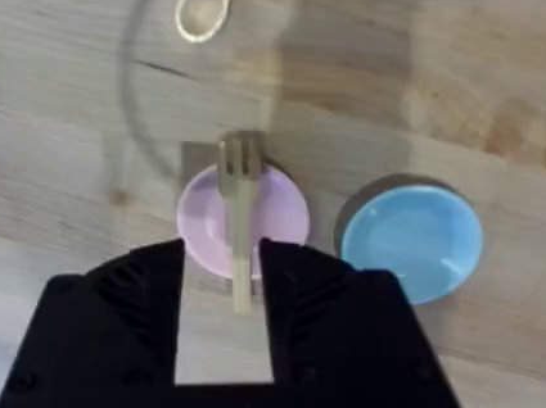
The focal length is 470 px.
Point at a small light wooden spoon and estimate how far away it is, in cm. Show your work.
Position in the image: (204, 13)
Edge pixels: (175, 15), (228, 15)
Size in pixels = 228 − 175 = 53 px
True size ≈ 2.8 cm
Distance = focal length × true size ÷ size in pixels = 470 × 2.8 ÷ 53 = 24.8 cm
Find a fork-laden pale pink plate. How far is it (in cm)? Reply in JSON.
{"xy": [211, 218], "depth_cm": 28.7}
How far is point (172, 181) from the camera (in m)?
0.286
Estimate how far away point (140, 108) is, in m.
0.270
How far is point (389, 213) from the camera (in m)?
0.273
